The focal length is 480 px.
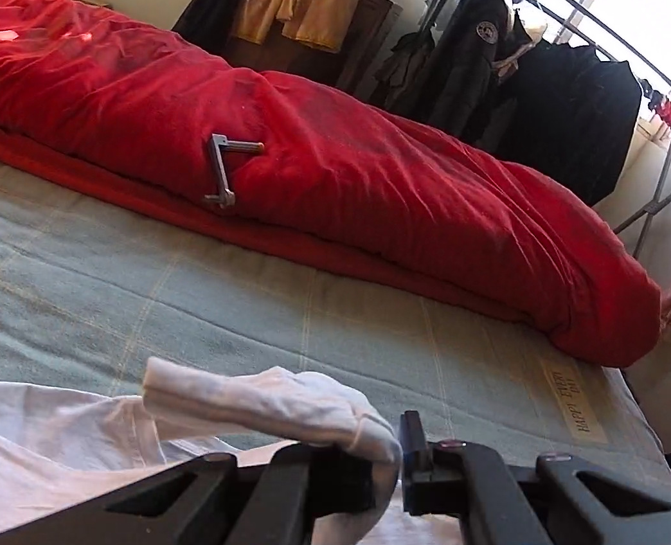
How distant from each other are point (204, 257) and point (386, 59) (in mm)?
1484

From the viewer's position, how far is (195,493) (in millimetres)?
74

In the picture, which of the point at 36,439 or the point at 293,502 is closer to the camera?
the point at 293,502

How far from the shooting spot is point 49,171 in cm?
51.9

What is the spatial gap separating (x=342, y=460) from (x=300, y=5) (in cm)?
158.5

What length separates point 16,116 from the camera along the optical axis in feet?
1.68

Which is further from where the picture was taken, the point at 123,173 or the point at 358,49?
the point at 358,49

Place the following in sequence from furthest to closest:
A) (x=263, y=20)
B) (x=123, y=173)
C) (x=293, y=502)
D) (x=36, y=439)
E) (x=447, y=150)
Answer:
(x=263, y=20)
(x=447, y=150)
(x=123, y=173)
(x=36, y=439)
(x=293, y=502)

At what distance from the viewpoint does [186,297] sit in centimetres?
46.2

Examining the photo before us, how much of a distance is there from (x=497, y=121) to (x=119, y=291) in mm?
1959

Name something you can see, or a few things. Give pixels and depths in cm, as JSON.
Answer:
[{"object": "rack", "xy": [599, 24], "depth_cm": 136.5}, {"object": "rolled red duvet", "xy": [272, 142], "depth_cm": 65.9}]

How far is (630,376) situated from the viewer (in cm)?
182.0

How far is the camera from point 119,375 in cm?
35.5

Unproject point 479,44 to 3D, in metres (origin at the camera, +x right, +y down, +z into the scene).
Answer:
(0.383, -0.647, 1.194)

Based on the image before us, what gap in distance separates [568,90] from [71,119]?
1726mm

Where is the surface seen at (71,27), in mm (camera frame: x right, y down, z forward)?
(-469, -429, 662)

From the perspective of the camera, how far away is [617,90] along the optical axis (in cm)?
139.0

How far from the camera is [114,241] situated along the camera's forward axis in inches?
19.22
